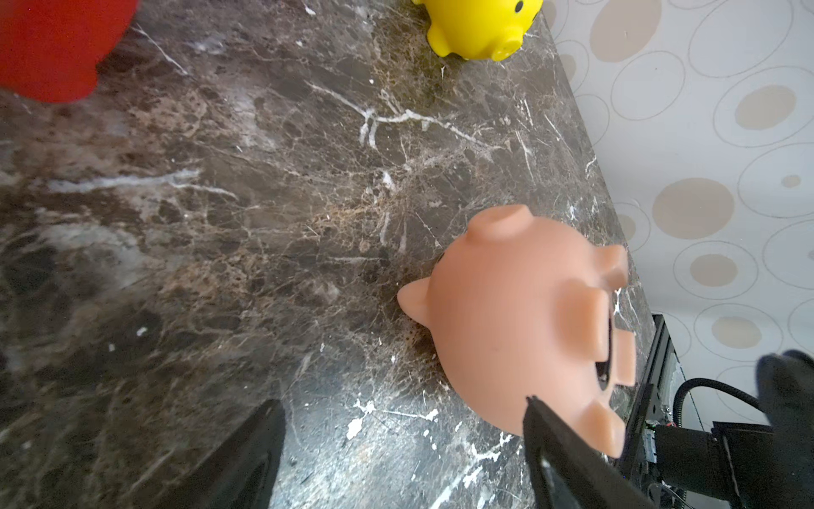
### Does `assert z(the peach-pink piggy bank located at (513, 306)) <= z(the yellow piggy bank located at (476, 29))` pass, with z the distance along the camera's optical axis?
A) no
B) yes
B)

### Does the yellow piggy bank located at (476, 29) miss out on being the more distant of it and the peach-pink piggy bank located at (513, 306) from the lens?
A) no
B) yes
A)

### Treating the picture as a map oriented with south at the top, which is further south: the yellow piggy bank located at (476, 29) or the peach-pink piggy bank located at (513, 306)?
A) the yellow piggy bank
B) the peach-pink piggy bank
A)

